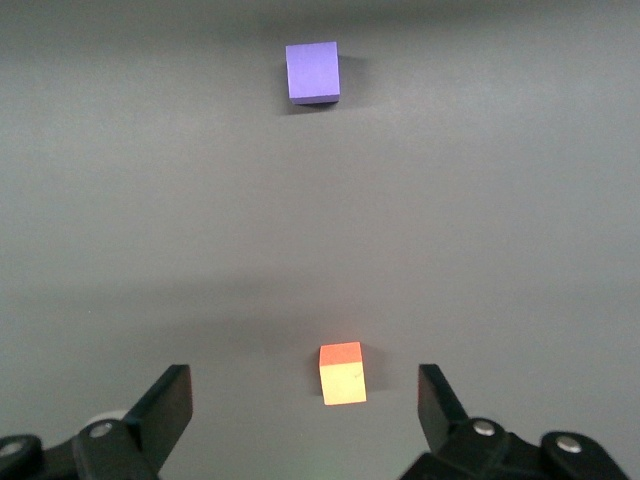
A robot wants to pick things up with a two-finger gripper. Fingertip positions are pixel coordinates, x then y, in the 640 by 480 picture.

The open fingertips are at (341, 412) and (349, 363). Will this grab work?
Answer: No

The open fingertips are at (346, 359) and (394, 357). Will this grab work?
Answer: No

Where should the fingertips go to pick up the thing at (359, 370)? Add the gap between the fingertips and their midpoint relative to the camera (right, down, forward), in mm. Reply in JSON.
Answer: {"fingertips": [[315, 373], [369, 368]], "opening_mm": 80, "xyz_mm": [30, 193, 577]}

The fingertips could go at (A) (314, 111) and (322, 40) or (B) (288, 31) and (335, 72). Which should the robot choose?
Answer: A

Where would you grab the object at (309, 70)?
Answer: [[282, 79], [346, 73]]

